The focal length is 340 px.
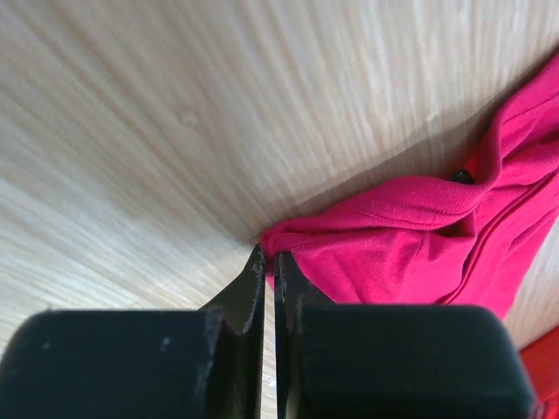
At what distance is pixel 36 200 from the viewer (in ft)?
0.33

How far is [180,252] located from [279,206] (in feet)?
0.15

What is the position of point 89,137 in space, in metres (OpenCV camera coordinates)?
(-0.055, -0.021, 0.097)

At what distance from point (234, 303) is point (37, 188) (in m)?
0.07

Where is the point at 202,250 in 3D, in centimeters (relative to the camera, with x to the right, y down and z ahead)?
(-3.3, 1.6, 14.3)

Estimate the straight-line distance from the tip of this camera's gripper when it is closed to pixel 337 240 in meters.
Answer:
0.03

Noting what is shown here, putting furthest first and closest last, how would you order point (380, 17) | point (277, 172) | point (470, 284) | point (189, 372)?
point (470, 284) > point (277, 172) > point (380, 17) > point (189, 372)

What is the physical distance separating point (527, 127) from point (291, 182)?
0.427 feet

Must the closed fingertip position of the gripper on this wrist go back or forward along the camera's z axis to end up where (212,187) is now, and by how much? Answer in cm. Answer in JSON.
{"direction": "back", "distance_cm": 2.4}

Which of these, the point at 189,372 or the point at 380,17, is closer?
the point at 189,372

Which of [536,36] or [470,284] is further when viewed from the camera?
[470,284]

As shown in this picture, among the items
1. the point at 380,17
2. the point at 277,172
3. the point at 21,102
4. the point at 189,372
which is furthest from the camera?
the point at 277,172

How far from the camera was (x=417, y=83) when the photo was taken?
13.5 cm

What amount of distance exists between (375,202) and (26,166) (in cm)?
12.8

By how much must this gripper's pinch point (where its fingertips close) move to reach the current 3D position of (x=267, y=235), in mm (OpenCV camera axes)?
(-2, -8, 0)

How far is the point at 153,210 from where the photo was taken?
0.12 m

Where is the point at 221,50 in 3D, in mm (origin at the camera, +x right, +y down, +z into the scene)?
(-17, -46, 98)

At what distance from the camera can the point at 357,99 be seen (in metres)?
0.13

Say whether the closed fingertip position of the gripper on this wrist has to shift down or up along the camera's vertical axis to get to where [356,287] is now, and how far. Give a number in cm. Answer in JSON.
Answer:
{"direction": "down", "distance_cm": 2.0}

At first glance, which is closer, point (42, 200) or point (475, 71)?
point (42, 200)

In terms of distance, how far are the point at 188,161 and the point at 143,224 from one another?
29mm

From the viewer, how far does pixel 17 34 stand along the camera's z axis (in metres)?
0.08

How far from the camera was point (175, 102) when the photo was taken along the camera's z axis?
0.10 m

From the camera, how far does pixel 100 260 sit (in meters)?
0.12

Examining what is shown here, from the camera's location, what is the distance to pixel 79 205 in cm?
10.9

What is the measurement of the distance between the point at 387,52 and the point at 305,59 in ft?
0.11

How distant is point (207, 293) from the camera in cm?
16.1
